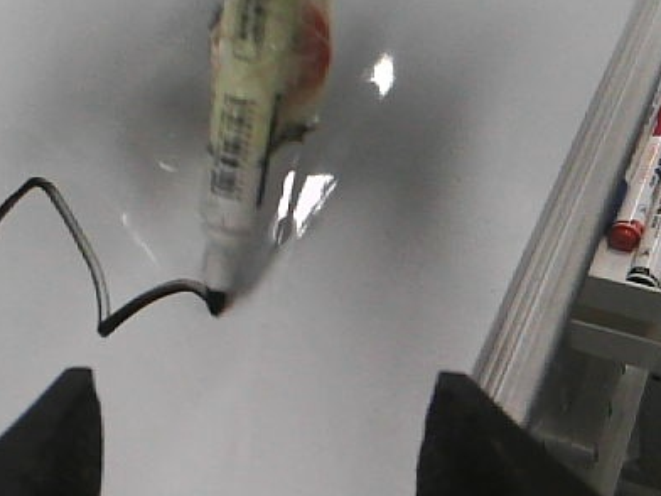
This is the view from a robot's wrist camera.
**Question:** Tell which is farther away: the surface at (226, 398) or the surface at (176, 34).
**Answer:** surface at (176, 34)

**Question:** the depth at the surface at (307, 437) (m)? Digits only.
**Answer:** 0.207

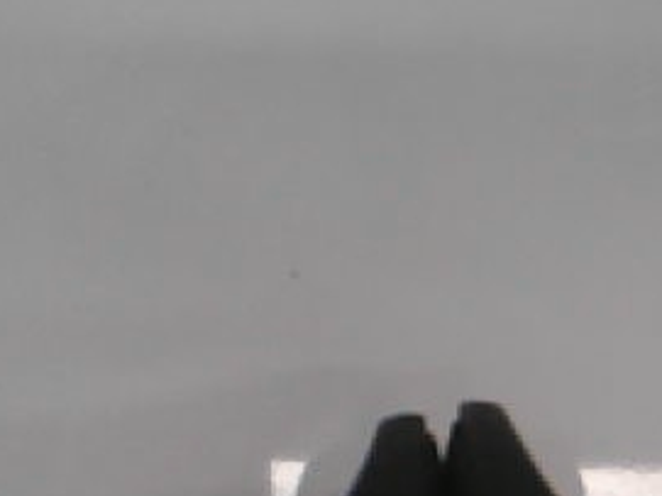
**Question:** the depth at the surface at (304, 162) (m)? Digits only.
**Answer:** 0.166

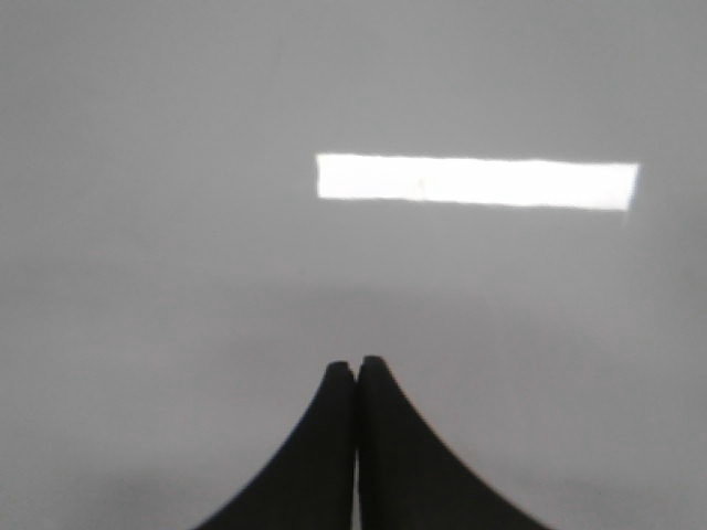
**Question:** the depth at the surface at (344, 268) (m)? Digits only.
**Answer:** 0.194

